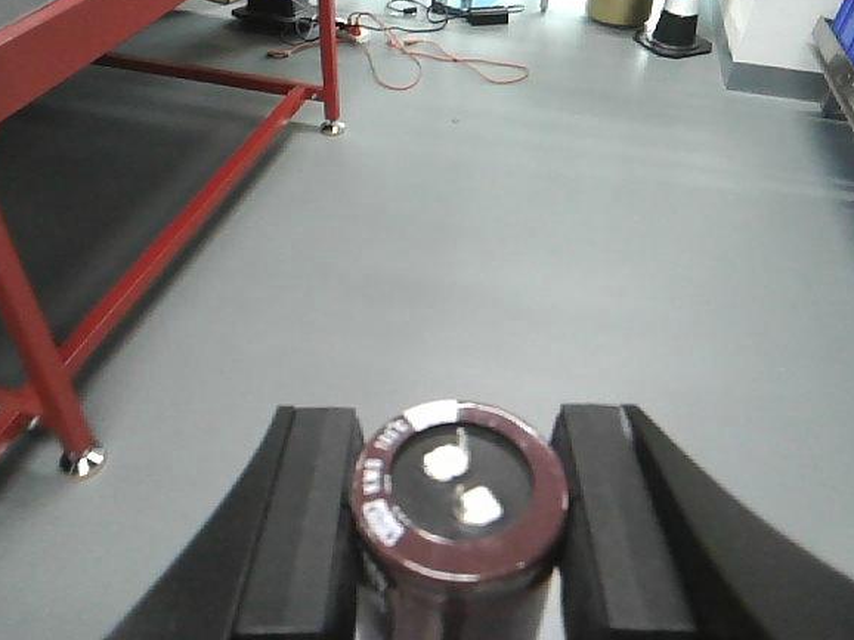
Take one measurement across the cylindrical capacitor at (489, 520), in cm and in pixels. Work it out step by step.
Real size ≈ 2.8 cm
Edge pixels: (356, 520), (565, 520)
Apparent size = 565 − 356 = 209 px
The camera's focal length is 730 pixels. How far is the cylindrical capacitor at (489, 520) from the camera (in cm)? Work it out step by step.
Distance from the camera = focal length × real size / apparent size = 730 × 2.8 / 209 = 9.8 cm
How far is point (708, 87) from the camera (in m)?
2.704
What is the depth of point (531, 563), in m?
0.095
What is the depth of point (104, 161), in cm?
210.9
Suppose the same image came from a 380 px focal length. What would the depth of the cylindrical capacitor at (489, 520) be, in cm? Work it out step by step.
Distance from the camera = focal length × real size / apparent size = 380 × 2.8 / 209 = 5.1 cm
